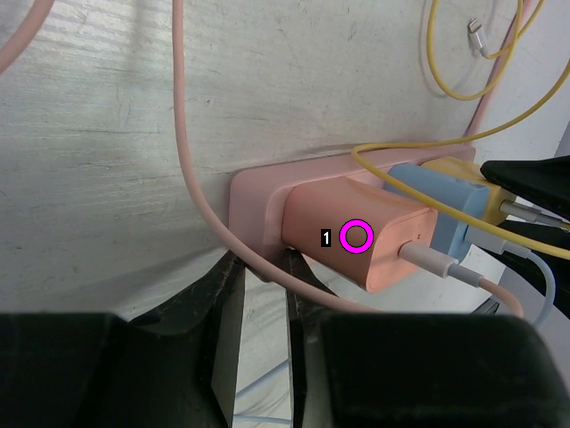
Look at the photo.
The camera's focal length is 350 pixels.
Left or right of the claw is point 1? right
